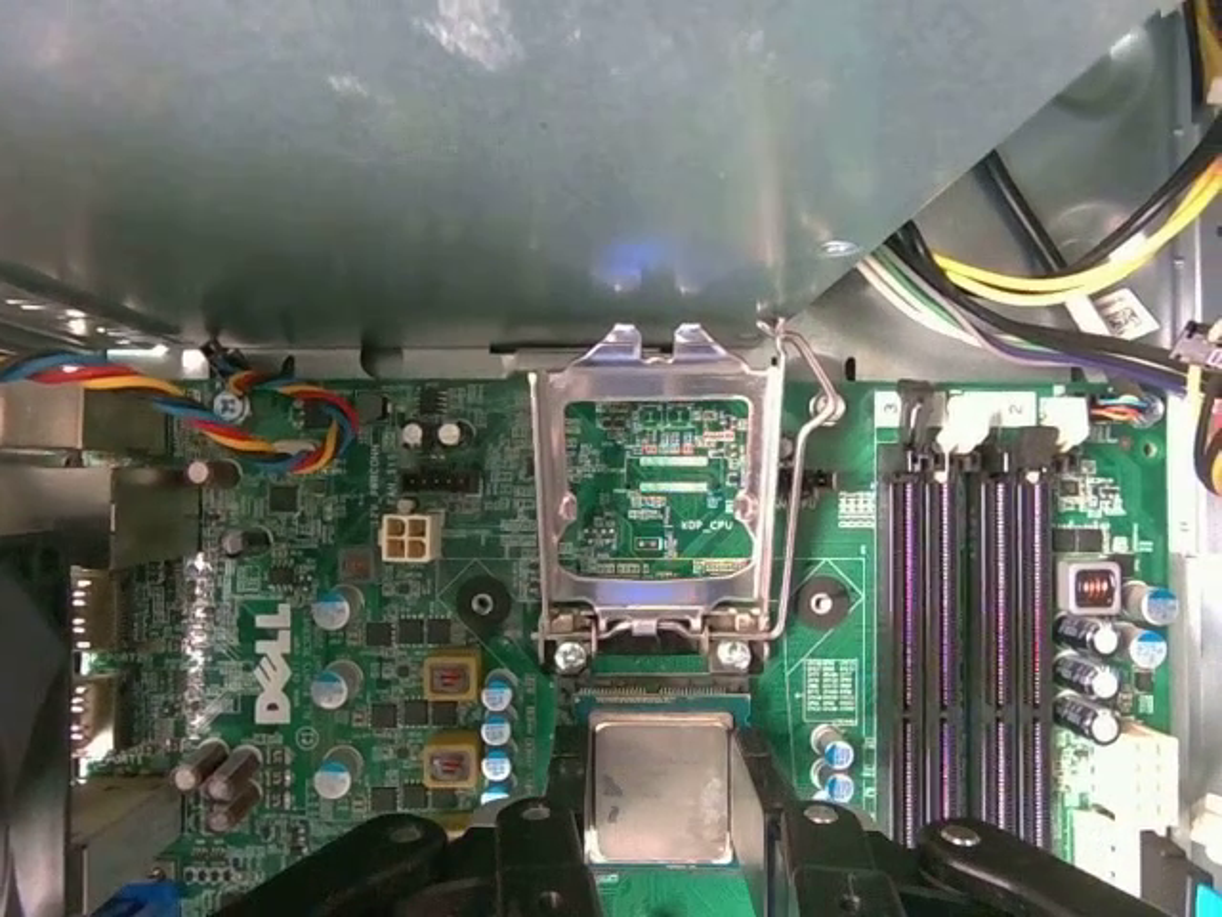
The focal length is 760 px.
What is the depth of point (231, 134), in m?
0.07
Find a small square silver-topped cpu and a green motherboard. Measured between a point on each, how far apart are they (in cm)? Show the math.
Small square silver-topped cpu: pixel (659, 765), depth ~ 16.1 cm
Green motherboard: pixel (222, 650), depth ~ 16.3 cm
Offset in the image plane ~ 9.8 cm
Depth offset = 16.3 - 16.1 = 0.2 cm
Straight-line distance = sqrt(offset in the image plane**2 + depth offset**2) = sqrt(9.8**2 + 0.2**2) = 9.8 cm
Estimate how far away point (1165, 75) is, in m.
0.18
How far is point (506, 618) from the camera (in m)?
0.17
